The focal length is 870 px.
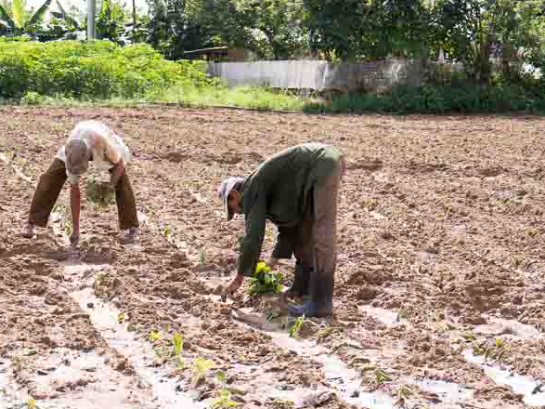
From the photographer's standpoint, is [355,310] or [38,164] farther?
[38,164]

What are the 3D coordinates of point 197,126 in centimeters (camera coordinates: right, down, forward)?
(-161, -166, 1868)

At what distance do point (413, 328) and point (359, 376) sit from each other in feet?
3.33

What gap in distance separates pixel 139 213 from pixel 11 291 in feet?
10.9

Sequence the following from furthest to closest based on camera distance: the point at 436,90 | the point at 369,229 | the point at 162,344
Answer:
the point at 436,90 > the point at 369,229 > the point at 162,344

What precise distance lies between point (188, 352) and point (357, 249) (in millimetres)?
3022

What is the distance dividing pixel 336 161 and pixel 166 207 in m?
4.37

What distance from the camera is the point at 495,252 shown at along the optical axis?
7.92 m

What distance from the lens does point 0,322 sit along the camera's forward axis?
18.6ft

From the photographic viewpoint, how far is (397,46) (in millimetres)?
26246

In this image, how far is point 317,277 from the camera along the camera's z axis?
19.9ft

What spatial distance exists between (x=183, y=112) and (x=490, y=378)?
61.3ft

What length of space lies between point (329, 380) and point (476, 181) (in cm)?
757

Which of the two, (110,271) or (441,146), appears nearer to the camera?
(110,271)

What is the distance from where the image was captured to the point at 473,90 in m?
25.1

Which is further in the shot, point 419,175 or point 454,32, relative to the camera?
point 454,32

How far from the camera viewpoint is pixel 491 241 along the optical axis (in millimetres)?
8423

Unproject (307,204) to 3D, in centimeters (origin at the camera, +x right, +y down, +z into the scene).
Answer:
(24, 0, 606)

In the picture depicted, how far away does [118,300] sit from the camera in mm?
6348

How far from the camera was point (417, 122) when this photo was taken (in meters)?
21.5

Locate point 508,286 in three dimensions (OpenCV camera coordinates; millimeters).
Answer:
(1803, 629, 6744)

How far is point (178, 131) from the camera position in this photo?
17451 mm

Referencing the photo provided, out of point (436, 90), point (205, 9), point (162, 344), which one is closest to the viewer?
point (162, 344)
